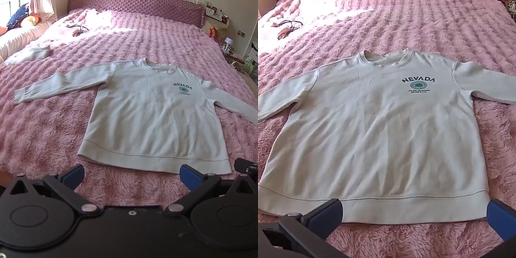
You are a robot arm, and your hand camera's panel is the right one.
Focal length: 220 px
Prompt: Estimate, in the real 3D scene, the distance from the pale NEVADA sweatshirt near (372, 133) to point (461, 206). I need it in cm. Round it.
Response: 25 cm.

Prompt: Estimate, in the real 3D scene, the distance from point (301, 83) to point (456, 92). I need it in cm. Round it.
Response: 49 cm.

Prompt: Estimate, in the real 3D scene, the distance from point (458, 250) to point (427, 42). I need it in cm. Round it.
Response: 78 cm.

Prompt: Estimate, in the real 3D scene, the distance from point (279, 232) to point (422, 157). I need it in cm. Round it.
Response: 38 cm.

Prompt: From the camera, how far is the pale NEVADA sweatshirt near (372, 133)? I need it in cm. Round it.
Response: 49 cm.

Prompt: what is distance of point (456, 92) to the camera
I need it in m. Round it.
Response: 0.59 m.

